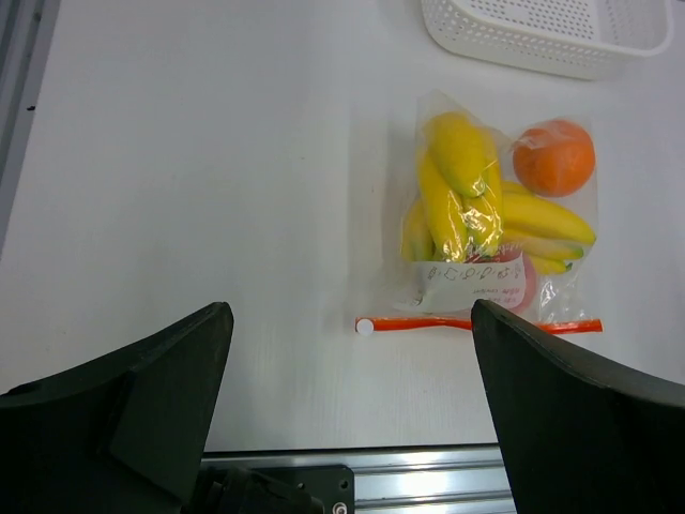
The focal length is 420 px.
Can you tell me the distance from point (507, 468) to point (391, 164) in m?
0.414

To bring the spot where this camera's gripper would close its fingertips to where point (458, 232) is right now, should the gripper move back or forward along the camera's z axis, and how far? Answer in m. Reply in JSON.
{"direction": "forward", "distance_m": 0.213}

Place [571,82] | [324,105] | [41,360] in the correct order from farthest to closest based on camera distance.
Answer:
1. [571,82]
2. [324,105]
3. [41,360]

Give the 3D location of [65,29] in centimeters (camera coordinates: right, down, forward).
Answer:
(-30.0, -24.2, 43.9)

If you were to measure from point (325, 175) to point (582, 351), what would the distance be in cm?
39.9

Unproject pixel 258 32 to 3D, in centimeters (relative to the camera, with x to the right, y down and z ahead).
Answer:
(-10.7, -26.9, 49.6)

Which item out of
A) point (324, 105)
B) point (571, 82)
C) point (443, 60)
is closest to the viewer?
point (324, 105)

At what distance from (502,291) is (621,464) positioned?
332 mm

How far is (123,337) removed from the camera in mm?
380

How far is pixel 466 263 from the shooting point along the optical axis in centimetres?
36.0

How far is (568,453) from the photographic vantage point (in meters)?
0.083

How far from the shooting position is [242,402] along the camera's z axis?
0.391 metres

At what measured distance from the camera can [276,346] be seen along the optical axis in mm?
412

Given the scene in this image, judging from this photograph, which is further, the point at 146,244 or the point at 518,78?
the point at 518,78

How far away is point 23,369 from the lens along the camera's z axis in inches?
13.97

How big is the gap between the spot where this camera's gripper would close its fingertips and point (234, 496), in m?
0.181

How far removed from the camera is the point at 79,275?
0.384 meters

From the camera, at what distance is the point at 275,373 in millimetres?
405

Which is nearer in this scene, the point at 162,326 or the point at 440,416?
the point at 162,326

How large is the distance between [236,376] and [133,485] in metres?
0.325

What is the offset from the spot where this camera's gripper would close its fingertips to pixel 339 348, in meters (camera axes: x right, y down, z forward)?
(-0.009, 0.073, 0.277)

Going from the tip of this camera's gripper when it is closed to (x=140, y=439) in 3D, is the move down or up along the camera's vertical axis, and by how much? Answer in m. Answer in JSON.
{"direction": "down", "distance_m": 0.019}

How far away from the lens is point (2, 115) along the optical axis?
404 millimetres

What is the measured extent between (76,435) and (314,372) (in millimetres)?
357

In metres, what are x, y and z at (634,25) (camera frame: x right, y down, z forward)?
(0.414, -0.336, 0.598)

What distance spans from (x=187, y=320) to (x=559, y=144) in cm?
40.4
